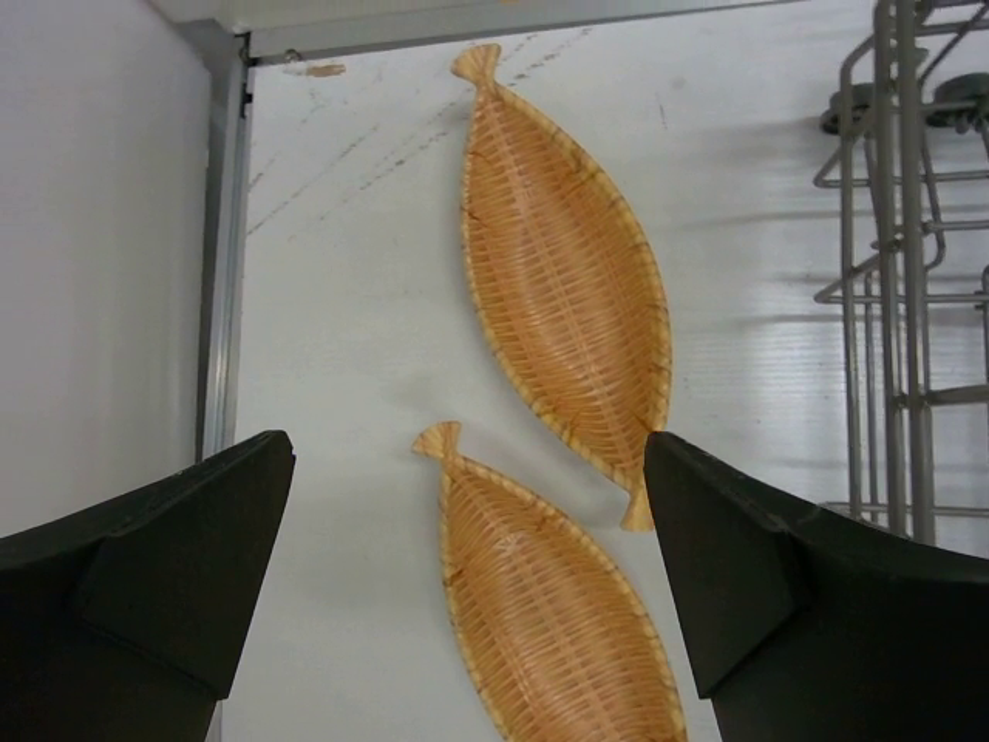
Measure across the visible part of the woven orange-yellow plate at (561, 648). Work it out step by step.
True size ≈ 9.9 cm
Opposite edges: (453, 625), (612, 562)
Size in the image = √((612 - 453)² + (625 - 562)²) = 171 px
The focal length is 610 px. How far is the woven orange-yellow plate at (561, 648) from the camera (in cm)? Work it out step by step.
Distance = focal length · true size / size in the image = 610 · 9.9 / 171 = 35.3 cm
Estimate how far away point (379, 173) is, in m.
0.416
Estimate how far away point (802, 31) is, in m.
0.368
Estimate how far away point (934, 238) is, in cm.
34.3
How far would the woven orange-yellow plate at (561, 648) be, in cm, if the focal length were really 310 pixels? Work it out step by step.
Distance = focal length · true size / size in the image = 310 · 9.9 / 171 = 17.9 cm
